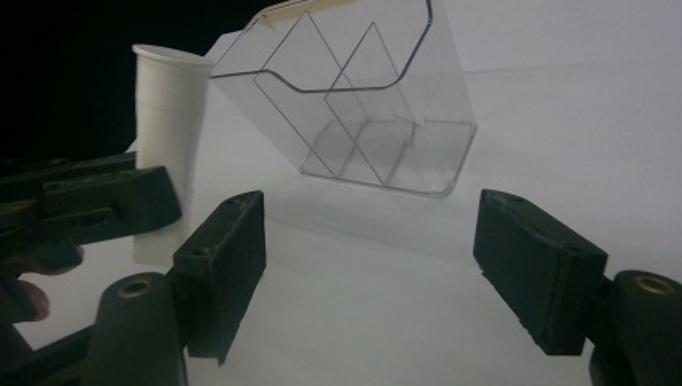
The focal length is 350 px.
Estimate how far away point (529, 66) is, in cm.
22.5
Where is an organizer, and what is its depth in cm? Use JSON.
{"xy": [336, 69], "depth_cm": 23.2}
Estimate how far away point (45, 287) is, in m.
0.385
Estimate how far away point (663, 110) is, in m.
0.169
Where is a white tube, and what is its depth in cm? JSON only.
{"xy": [171, 82], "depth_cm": 11.9}
